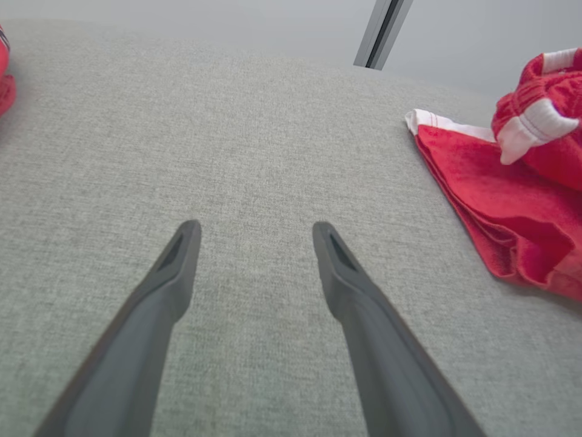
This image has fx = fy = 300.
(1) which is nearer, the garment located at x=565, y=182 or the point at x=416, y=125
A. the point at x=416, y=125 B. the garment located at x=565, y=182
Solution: B
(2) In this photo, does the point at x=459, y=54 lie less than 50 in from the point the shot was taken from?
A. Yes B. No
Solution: A
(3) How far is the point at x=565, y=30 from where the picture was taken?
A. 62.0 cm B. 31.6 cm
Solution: A
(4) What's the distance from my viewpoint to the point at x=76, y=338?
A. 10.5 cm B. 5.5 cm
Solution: A
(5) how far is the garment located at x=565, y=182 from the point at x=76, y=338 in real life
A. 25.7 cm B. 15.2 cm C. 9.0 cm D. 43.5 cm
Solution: A
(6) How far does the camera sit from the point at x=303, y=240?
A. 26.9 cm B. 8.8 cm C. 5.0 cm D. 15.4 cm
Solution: D
